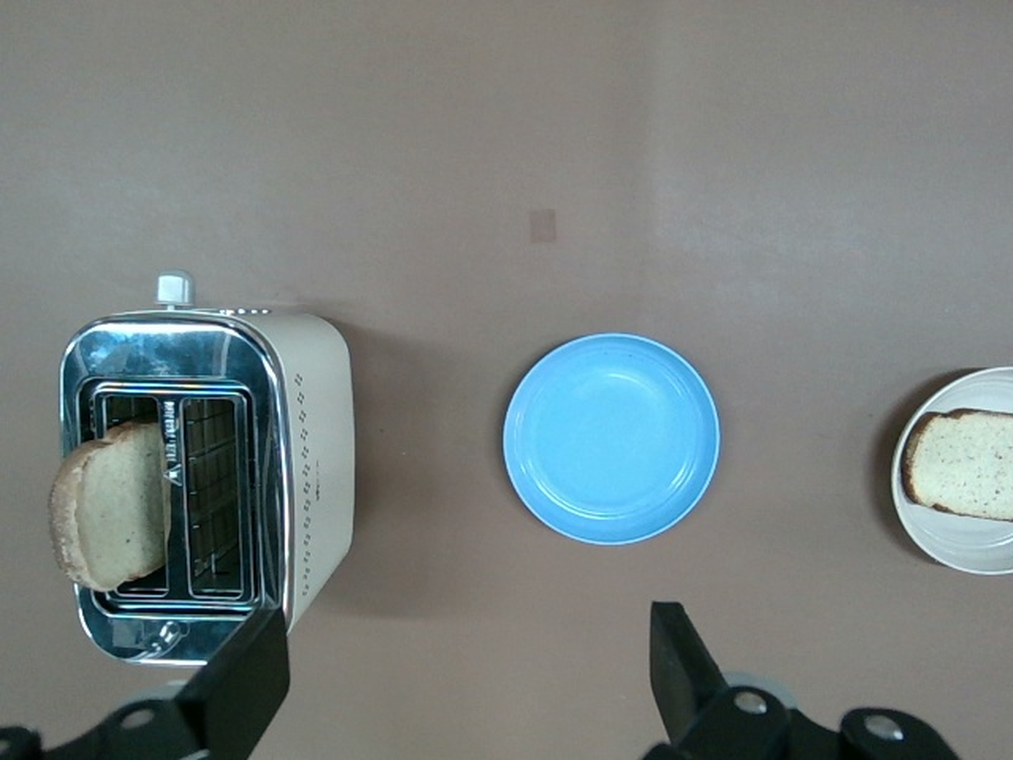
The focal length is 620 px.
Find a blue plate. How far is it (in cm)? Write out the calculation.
Pixel: (613, 437)
Opposite edges: (515, 390), (708, 487)
Apparent size = sqrt((708 - 515)**2 + (487 - 390)**2) = 216 px
Real size ~ 20.2 cm
Depth = focal length * real size / apparent size = 620 * 20.2 / 216 = 58.0 cm
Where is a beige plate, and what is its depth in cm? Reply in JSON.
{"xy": [950, 531], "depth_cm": 58.3}
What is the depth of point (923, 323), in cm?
56.8
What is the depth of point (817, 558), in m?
0.599
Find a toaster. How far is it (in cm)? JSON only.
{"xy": [214, 477], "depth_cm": 43.6}
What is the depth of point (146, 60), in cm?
54.5
